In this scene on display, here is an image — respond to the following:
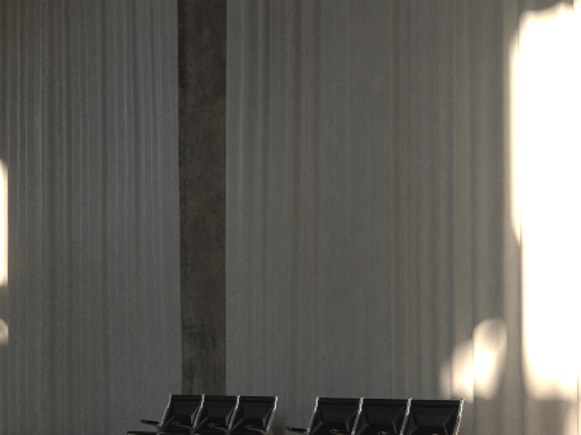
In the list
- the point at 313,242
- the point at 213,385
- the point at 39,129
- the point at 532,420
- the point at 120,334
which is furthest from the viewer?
the point at 39,129

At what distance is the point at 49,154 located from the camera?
1674 centimetres

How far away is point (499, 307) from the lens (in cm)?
1102

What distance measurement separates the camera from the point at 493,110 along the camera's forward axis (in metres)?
11.4

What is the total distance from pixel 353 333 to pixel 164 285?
330 cm

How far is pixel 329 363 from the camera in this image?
41.1 feet

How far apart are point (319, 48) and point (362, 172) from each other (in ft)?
5.22

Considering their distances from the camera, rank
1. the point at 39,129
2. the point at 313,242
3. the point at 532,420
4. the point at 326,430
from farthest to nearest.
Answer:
1. the point at 39,129
2. the point at 313,242
3. the point at 326,430
4. the point at 532,420

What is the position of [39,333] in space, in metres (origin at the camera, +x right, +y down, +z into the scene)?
(-3.75, 1.72, 16.67)

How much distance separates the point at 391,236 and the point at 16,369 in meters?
7.62

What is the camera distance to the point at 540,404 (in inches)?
418

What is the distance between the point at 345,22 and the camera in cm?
1282

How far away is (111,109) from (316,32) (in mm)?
3913

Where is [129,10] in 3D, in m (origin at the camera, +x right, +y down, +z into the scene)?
(-2.19, -2.78, 15.67)

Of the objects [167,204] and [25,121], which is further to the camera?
[25,121]

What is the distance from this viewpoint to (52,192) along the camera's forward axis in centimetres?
1669

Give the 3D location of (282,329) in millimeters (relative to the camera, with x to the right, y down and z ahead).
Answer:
(-94, 1298, 13124)

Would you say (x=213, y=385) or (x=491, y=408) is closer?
(x=491, y=408)

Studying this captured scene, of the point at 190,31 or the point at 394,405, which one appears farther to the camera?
the point at 190,31

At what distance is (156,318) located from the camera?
1475cm

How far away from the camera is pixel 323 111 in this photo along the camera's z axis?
13.0m

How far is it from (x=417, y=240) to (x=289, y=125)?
7.59 ft

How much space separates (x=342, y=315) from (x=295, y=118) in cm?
238
